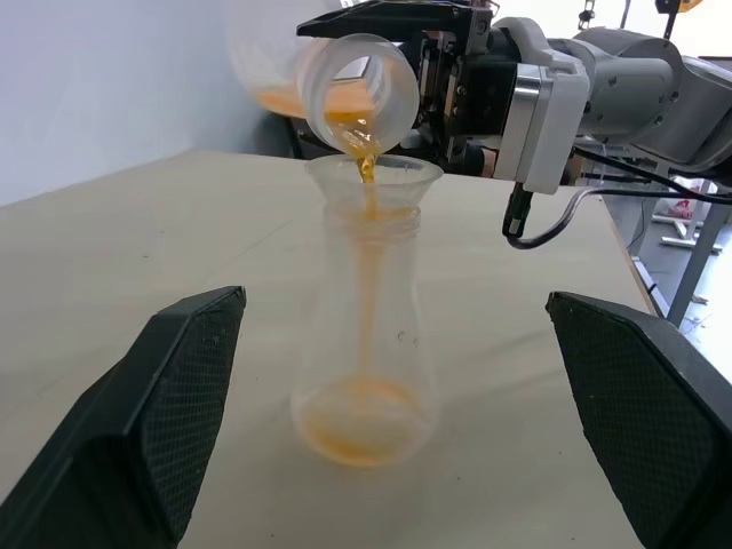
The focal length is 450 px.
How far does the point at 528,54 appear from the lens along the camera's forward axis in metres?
0.191

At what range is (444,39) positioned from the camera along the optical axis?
0.624ft

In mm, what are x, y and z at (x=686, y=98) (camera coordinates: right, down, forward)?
(170, -94, 235)

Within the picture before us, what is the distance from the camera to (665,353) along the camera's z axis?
0.221ft

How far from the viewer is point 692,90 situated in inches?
9.16

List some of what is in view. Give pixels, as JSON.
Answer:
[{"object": "funnel", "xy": [374, 189]}, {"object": "bottle", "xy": [364, 355]}, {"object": "orange liquid", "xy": [370, 268]}]

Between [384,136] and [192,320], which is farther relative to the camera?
[384,136]

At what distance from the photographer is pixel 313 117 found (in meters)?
0.181

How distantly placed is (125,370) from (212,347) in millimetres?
18

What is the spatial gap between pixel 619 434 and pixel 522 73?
153 millimetres

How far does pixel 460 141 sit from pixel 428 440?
15.6cm

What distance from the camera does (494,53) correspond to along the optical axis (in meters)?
0.195

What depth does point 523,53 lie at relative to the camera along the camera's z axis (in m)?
0.195

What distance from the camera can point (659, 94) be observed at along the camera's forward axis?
226 millimetres

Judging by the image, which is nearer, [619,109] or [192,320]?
[192,320]

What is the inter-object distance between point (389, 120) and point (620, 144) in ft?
0.492

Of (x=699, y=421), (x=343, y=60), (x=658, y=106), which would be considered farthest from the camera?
(x=658, y=106)

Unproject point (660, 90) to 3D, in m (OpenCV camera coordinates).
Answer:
(0.149, -0.094, 0.224)
